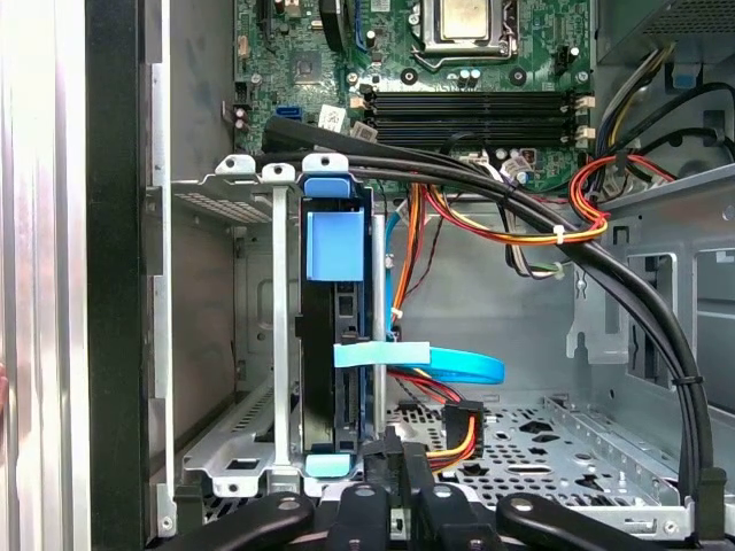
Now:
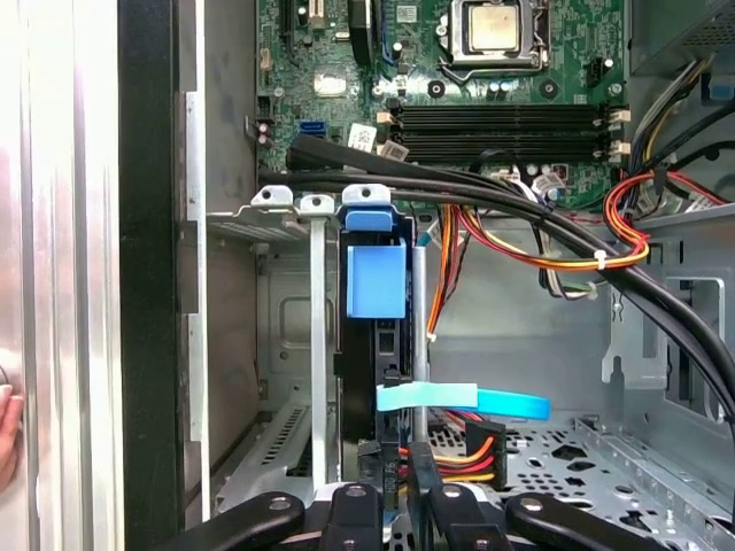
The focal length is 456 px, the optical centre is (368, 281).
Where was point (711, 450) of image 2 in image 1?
[666, 419]
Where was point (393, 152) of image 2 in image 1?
[362, 133]
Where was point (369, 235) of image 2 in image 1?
[329, 203]
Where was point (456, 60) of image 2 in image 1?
[428, 48]
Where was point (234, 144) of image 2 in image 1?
[211, 126]
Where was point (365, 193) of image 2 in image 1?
[324, 162]
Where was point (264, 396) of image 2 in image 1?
[242, 376]
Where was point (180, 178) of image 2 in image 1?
[146, 145]
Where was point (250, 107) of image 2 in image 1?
[228, 92]
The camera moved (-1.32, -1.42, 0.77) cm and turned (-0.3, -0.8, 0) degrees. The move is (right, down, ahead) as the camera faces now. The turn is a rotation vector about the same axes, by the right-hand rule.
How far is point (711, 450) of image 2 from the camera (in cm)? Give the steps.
Match in image 1: (666, 419)
Lens distortion: small
Corrected for the turn = (666, 419) rotated by (0.3, 0.8, 0) degrees = (675, 418)
Disparity in x = 675 - 711 = -36 px
Pixels from centre = 675 - 368 = 307 px
Depth = (focal length * move right - pixels from centre * move ahead) / disparity = (456 * (-1.32) - 307 * 0.77) / (-36) = (-601.92 - 236.39) / (-36) = -838.31 / (-36) = 23.3 cm
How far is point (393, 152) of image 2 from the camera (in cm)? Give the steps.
Match in image 1: (362, 133)
Lens distortion: small
Corrected for the turn = (362, 133) rotated by (0.3, 0.8, 0) degrees = (368, 130)
Disparity in x = 368 - 393 = -25 px
Pixels from centre = 368 - 368 = 0 px
Depth = (focal length * move right - pixels from centre * move ahead) / disparity = (456 * (-1.32) - 0 * 0.77) / (-25) = (-601.92 - 0) / (-25) = -601.92 / (-25) = 24.1 cm
